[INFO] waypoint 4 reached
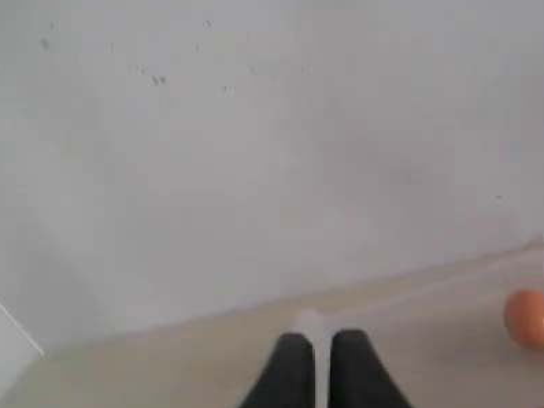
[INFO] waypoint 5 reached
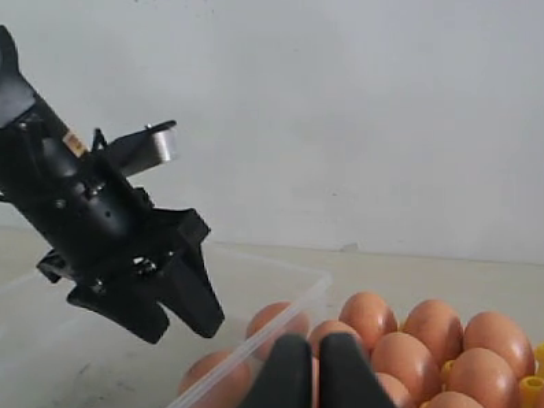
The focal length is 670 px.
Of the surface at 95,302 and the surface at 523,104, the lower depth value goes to the surface at 95,302.
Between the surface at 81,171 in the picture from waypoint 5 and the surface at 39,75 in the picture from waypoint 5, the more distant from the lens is the surface at 39,75 in the picture from waypoint 5.
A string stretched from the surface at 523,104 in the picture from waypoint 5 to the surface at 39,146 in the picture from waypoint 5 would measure 42.8 cm.
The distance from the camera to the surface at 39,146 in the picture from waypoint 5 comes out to 38.4 cm.
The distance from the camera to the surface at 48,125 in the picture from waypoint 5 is 39.2 cm.
